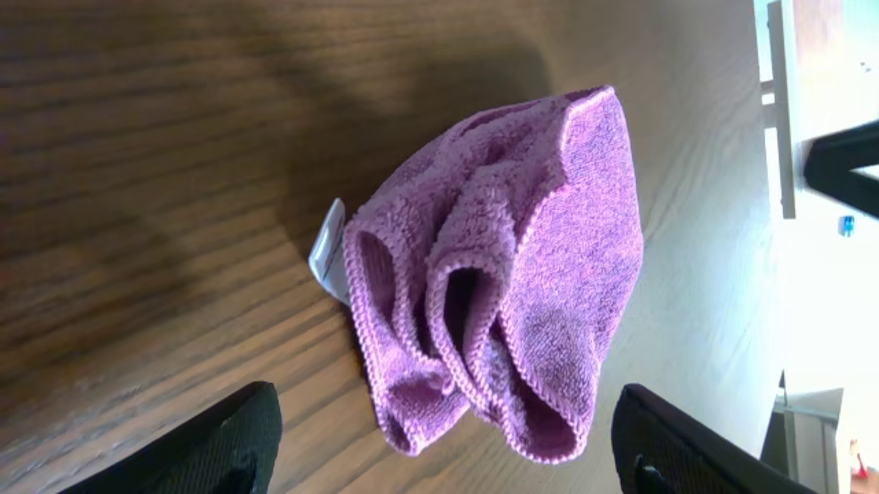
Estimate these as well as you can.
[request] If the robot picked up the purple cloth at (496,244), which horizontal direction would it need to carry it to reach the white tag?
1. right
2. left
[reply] 2.
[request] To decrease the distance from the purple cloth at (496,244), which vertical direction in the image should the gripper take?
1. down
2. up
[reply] 2.
